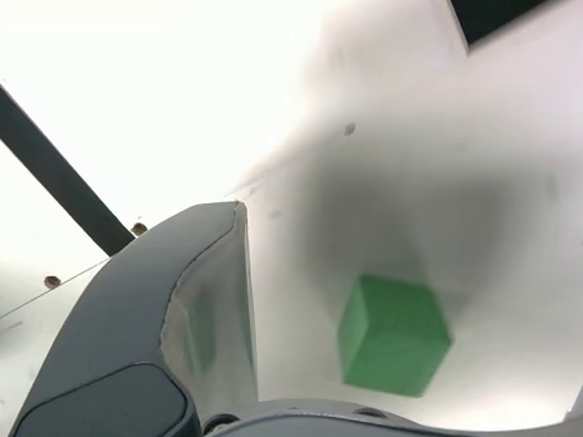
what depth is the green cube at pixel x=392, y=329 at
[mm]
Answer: 222 mm
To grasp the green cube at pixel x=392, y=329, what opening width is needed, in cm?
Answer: 5.6 cm
